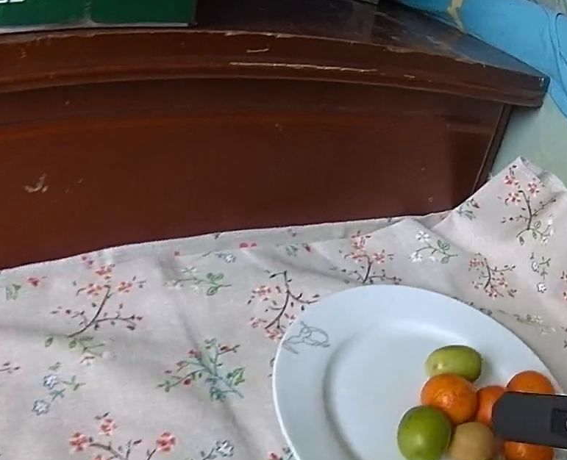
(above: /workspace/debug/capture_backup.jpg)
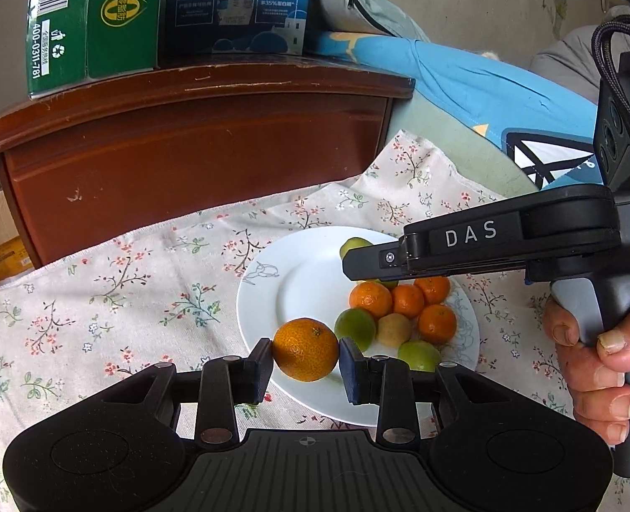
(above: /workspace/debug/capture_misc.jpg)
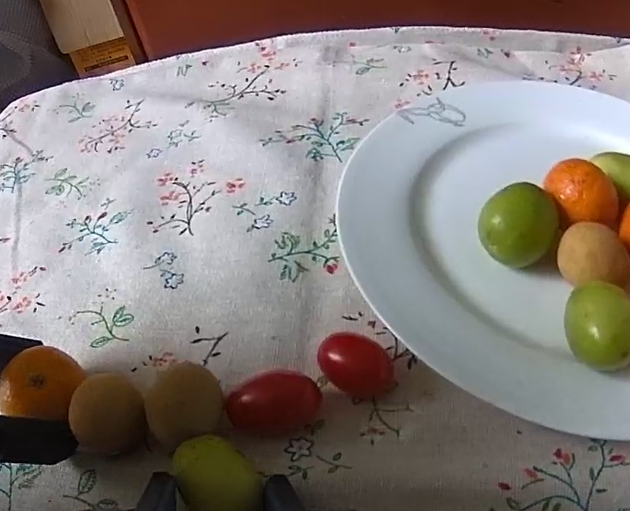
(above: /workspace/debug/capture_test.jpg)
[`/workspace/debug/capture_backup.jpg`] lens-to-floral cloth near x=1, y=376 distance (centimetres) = 27.3
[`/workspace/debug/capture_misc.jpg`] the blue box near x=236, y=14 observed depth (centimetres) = 37.2
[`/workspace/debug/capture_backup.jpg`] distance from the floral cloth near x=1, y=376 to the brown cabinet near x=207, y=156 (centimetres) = 18.8
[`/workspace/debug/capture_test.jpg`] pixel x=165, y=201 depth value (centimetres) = 28.2
